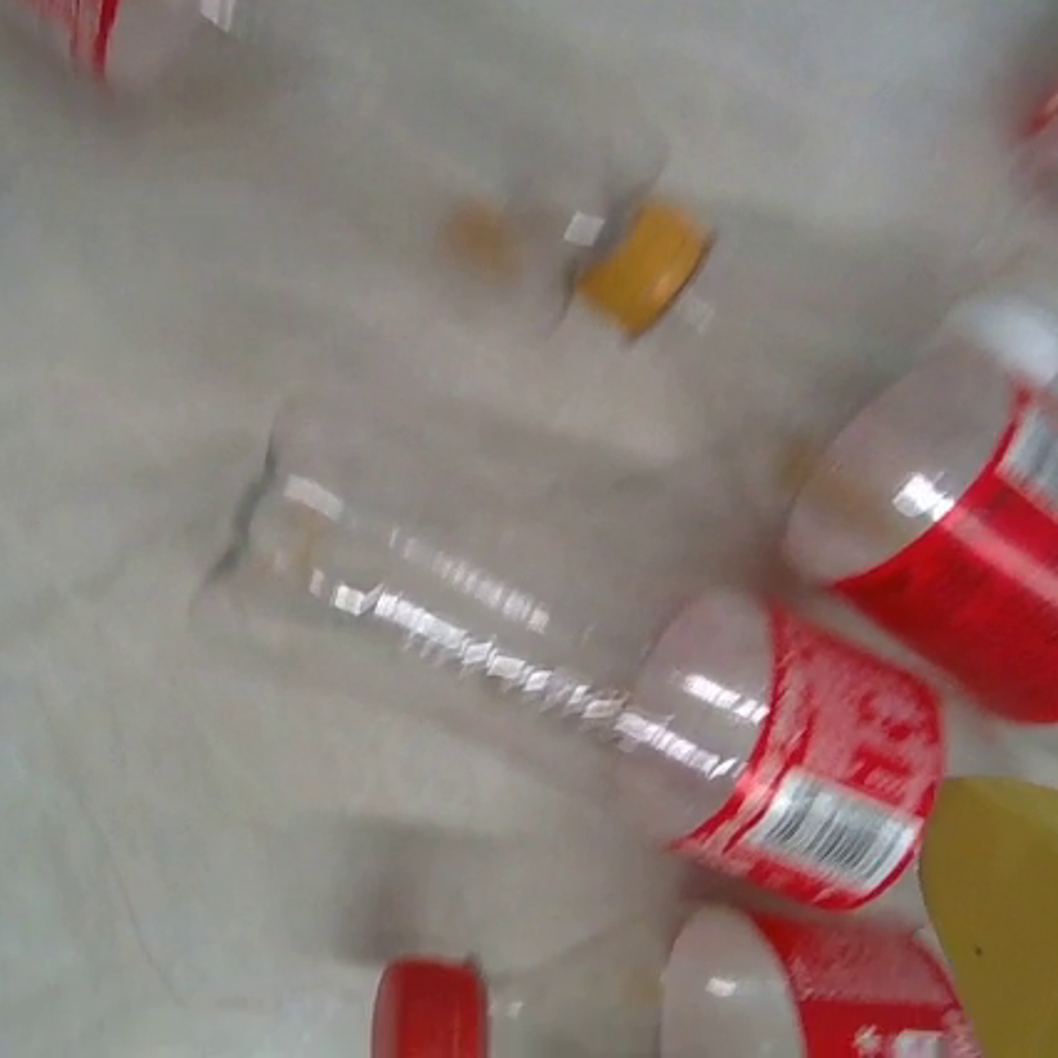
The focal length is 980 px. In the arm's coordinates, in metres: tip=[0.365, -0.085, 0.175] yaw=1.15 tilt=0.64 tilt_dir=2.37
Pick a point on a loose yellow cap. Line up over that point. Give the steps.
Loose yellow cap: pixel (646, 266)
Spot straight below the gripper: (275, 697)
Error right in the picture ≈ 0.079 m
Error up in the picture ≈ 0.098 m
Picture right, in the arm's axes = (cos(yaw), sin(yaw)) = (cos(1.15), sin(1.15)) = (0.408, 0.913)
Picture up, in the arm's axes = (-sin(yaw), cos(yaw)) = (-0.913, 0.408)
Move = error right × picture right + error up × picture up = 0.079 × (0.408, 0.913) + 0.098 × (-0.913, 0.408) = (-0.057, 0.112) m
New position = tip + move = (0.365, -0.085) + (-0.057, 0.112) = (0.308, 0.027) m
Distance to move = √((-0.057)² + 0.112²) = 0.126 m
Lined up before the move (within 0.02 m)? 0.126 ≥ 0.02, so no
